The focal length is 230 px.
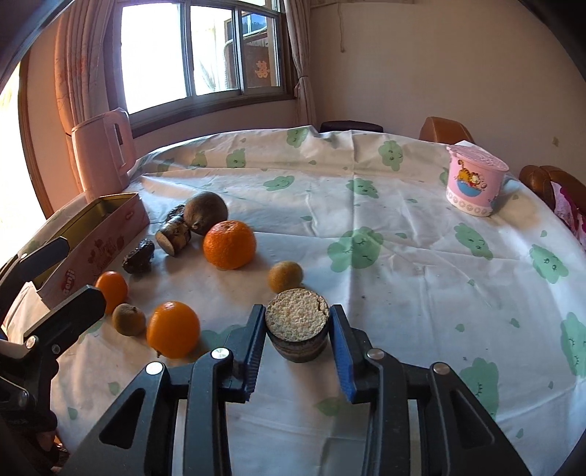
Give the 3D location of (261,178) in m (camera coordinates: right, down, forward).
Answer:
(-0.056, -0.121, 0.353)

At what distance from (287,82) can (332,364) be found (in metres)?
2.480

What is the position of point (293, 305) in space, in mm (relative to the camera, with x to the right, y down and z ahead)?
(-1, 27, 114)

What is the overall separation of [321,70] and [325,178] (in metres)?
2.435

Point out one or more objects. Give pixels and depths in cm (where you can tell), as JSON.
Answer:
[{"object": "open pink tin box", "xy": [99, 234]}, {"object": "pink lidded cup", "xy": [474, 183], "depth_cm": 22.1}, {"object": "pink kettle", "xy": [101, 154]}]

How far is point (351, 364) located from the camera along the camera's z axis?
0.072m

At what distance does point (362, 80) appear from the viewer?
1.755 meters

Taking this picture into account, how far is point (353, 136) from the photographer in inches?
14.26

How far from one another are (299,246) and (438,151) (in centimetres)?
34.0

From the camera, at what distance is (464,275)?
166mm

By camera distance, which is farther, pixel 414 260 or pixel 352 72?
pixel 352 72

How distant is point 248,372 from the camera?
2.84 inches

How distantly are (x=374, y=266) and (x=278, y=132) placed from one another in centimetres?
34.2

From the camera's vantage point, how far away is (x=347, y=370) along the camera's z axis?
74 mm

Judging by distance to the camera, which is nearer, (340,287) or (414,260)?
(340,287)

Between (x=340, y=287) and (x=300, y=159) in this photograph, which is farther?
(x=300, y=159)

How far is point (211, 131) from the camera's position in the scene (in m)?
1.355

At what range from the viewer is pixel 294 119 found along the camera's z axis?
206.9 centimetres
